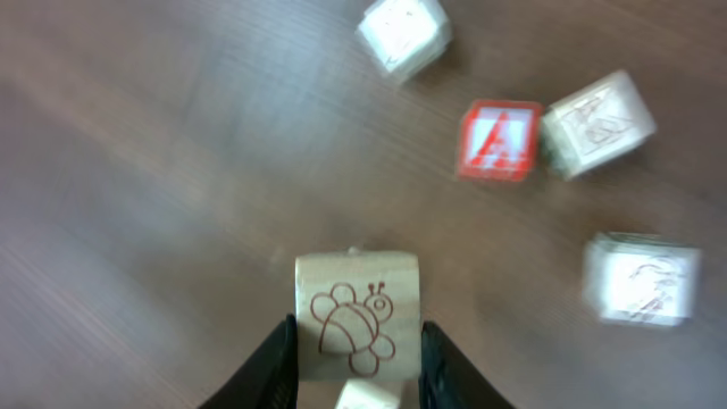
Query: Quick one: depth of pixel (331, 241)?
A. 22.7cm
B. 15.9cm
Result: A
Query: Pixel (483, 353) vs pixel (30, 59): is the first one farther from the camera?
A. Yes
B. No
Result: B
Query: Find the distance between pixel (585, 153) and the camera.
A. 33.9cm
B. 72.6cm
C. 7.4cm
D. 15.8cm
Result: D
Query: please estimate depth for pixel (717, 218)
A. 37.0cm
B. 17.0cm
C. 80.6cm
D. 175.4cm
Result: B
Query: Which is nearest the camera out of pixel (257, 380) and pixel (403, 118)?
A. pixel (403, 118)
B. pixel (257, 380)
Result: B
